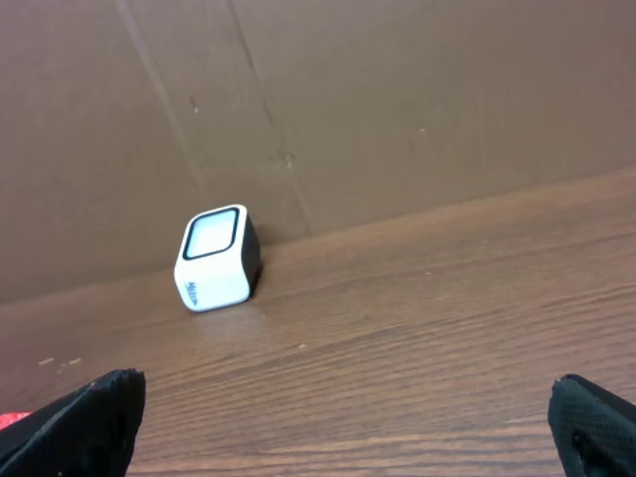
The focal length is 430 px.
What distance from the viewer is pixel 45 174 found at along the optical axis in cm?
70.9

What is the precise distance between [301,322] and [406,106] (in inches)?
12.37

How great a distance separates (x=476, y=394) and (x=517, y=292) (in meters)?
0.130

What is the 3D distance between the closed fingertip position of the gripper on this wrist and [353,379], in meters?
0.288

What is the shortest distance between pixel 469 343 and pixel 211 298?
0.323 m

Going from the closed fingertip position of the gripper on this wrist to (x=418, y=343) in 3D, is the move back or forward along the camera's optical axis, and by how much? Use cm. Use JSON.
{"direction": "forward", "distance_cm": 28.5}

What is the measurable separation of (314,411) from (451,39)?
1.495 ft

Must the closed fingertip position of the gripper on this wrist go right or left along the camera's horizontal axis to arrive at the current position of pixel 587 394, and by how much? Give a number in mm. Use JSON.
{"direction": "right", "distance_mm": 45}

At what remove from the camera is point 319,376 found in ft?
1.256

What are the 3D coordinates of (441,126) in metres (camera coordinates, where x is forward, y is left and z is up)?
(0.568, -0.168, 0.151)

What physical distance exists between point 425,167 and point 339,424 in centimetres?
38.6

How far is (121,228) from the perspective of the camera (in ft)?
2.394

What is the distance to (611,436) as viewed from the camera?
2.74 inches

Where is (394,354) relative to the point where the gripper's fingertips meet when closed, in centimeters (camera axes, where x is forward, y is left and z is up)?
(28.3, -6.2, -6.8)

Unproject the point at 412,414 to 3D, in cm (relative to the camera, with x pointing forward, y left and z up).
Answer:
(31.5, -7.1, -13.1)

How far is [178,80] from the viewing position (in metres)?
0.603

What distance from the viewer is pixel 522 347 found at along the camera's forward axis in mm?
336

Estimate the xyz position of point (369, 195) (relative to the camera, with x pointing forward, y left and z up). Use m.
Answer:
(0.630, -0.076, 0.063)

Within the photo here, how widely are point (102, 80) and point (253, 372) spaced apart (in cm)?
47.3

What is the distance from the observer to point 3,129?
0.685 m

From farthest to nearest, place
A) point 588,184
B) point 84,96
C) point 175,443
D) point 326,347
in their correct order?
point 84,96 → point 588,184 → point 326,347 → point 175,443

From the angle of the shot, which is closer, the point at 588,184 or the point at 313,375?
the point at 313,375

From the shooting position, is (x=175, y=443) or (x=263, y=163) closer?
(x=175, y=443)

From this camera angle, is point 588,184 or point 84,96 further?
point 84,96

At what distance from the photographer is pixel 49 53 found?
618 mm

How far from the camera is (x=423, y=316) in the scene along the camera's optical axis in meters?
0.412

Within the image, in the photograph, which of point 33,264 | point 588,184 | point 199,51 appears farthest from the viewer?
point 33,264
